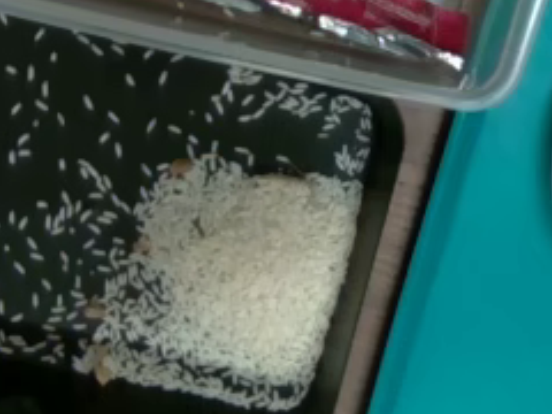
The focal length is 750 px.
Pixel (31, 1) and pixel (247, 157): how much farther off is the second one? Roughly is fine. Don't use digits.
Nine centimetres
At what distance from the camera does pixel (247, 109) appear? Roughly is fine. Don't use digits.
Thirty-six centimetres
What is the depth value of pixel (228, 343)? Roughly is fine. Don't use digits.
Thirty-nine centimetres
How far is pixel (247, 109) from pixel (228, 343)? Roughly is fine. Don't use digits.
Twelve centimetres
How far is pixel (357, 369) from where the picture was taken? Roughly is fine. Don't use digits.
Thirty-nine centimetres
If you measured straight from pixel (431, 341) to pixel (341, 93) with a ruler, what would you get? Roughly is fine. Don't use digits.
Thirteen centimetres
